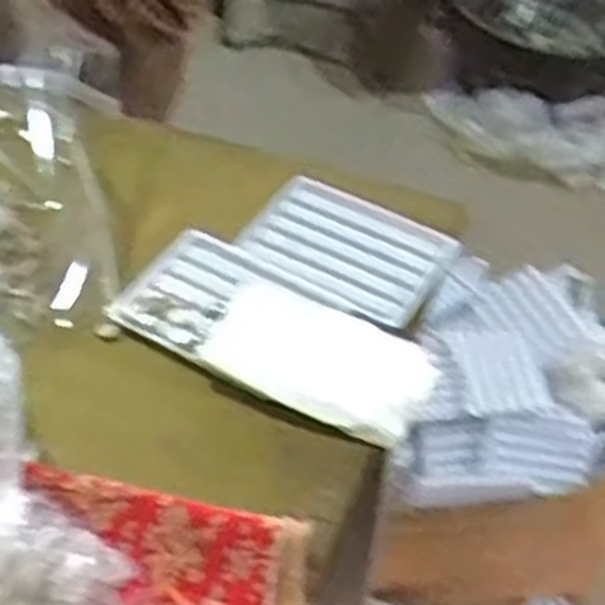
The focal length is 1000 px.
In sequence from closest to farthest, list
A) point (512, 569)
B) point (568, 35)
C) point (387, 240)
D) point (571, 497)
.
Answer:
point (387, 240) < point (571, 497) < point (512, 569) < point (568, 35)

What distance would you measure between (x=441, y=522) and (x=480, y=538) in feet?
0.228

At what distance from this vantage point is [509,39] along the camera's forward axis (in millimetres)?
1740

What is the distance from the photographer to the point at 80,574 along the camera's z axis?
1.649ft

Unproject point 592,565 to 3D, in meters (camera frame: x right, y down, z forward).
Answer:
(0.350, 0.317, 1.194)

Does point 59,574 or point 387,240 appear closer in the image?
point 59,574

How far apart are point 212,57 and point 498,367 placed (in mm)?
1190

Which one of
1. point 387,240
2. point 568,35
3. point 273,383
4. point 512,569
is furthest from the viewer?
point 568,35

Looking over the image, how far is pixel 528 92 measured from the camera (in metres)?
1.759

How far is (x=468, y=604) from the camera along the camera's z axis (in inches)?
47.72

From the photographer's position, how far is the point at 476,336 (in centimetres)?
108.9

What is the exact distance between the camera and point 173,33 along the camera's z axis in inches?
38.37

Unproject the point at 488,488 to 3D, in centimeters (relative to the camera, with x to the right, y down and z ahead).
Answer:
(18.6, 18.7, 99.5)

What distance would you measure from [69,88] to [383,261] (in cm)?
23.9

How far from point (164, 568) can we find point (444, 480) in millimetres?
535

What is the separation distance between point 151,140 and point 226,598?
36.8cm

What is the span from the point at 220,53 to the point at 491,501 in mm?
1278

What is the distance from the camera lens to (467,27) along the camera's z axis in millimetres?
1761

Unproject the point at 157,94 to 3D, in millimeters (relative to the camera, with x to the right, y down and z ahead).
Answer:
(-147, -211, 1020)

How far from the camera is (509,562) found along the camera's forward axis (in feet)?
3.743

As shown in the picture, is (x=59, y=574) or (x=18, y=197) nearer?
(x=59, y=574)

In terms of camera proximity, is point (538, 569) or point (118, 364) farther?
point (538, 569)

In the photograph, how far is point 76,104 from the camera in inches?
26.84
